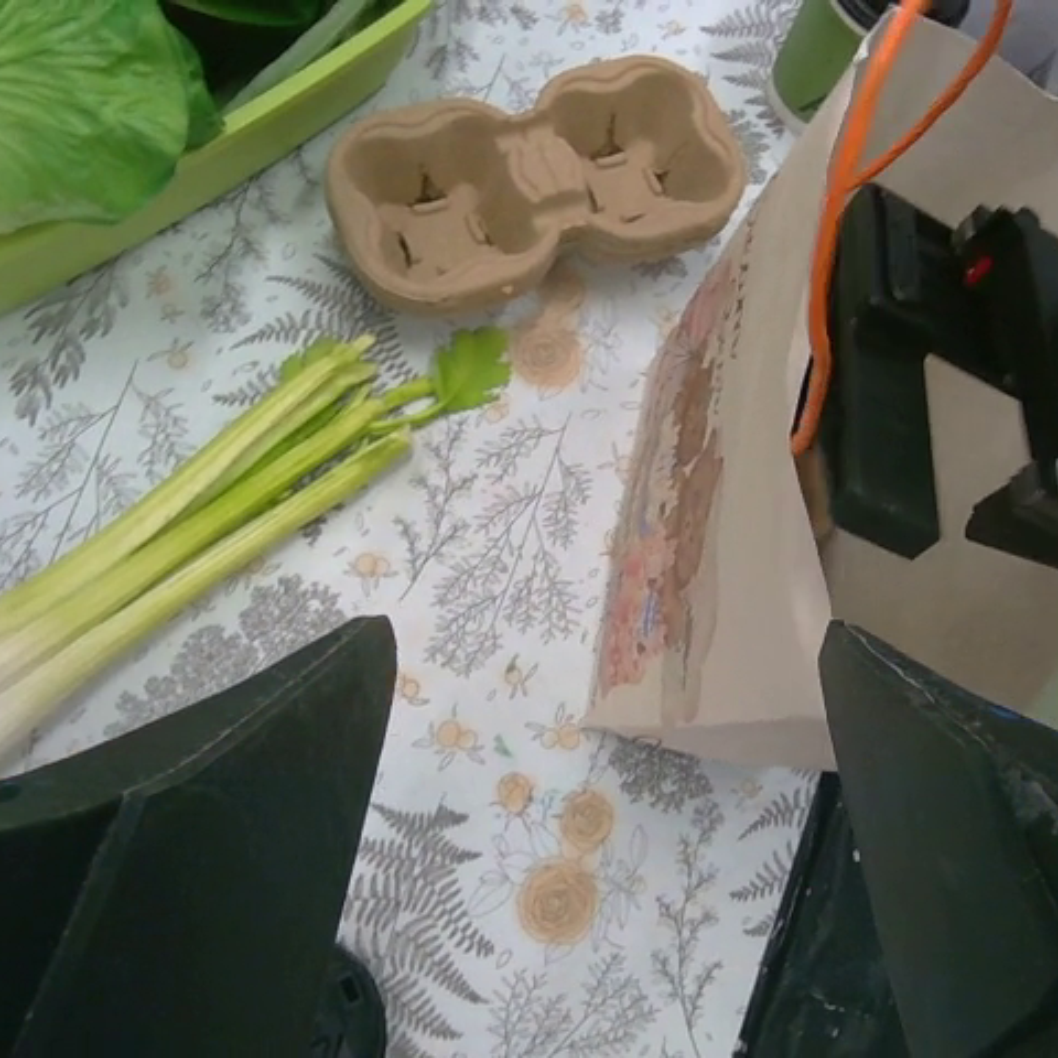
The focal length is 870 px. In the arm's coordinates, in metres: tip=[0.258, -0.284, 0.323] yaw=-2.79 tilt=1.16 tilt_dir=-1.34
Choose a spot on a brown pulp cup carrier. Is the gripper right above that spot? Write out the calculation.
Brown pulp cup carrier: at (459, 197)
Where the gripper would land: (447, 727)
Error right in the picture ≈ -0.013 m
Error up in the picture ≈ 0.279 m
Picture right, in the arm's axes = (cos(yaw), sin(yaw)) = (cos(-2.79), sin(-2.79)) = (-0.939, -0.344)
Picture up, in the arm's axes = (-sin(yaw), cos(yaw)) = (0.344, -0.939)
Move = error right × picture right + error up × picture up = -0.013 × (-0.939, -0.344) + 0.279 × (0.344, -0.939) = (0.108, -0.258) m
Target = tip + move = (0.258, -0.284) + (0.108, -0.258) = (0.366, -0.542) m
Distance to move = √(0.108² + (-0.258)²) = 0.280 m
Lined up (within 0.02 m)? 0.280 ≥ 0.02, so no
